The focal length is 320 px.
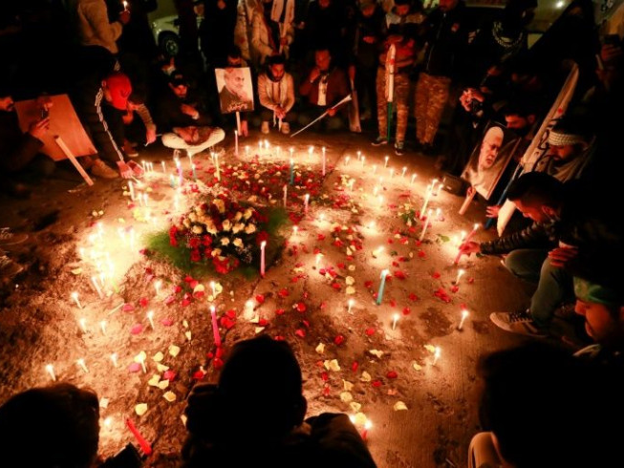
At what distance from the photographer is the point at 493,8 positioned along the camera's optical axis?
9.48 metres

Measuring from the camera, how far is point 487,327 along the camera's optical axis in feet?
12.5

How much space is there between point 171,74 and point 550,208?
7.23 metres

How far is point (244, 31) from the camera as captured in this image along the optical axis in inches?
313

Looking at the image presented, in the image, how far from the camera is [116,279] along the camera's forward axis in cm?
390

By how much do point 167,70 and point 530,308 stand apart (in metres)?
7.82

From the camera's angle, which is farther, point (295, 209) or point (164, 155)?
point (164, 155)

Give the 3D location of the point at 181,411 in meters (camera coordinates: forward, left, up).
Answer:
(2.72, 1.15, -1.55)

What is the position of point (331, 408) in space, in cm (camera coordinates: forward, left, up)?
(283, -17, -156)

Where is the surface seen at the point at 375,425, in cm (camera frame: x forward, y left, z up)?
(278, -55, -167)

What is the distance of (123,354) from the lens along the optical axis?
311 centimetres

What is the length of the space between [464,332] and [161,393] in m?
3.27

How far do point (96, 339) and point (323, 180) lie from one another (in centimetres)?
457

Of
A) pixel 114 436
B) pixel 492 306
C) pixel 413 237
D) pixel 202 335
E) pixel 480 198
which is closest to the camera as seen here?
pixel 114 436

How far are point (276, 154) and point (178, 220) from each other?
10.1 feet

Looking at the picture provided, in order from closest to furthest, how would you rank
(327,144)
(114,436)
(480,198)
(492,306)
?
(114,436) → (492,306) → (480,198) → (327,144)

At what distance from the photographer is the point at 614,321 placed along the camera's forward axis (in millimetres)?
2520

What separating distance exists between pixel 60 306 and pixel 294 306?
2686mm

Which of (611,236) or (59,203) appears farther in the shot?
(59,203)

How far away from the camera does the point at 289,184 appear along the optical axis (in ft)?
19.9

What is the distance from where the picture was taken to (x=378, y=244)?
489cm

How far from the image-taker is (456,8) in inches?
249

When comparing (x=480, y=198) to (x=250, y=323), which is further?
(x=480, y=198)
